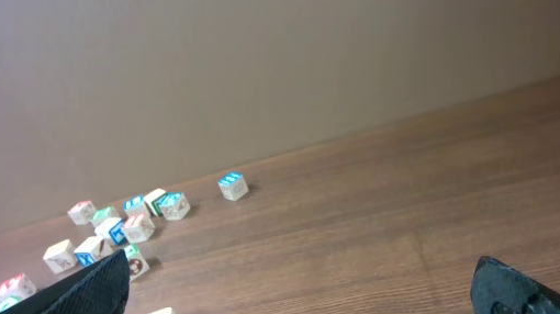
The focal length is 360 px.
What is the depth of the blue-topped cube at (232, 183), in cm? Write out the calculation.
Actual size ≈ 4.0 cm
Edge pixels: (227, 174), (239, 197)
Size in the image = sqrt((239 - 227)^2 + (197 - 174)^2) = 26 px
Depth = focal length * actual size / size in the image = 360 * 4.0 / 26 = 55.4 cm
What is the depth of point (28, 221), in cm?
70.3
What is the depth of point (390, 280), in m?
0.32
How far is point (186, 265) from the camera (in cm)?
43.1
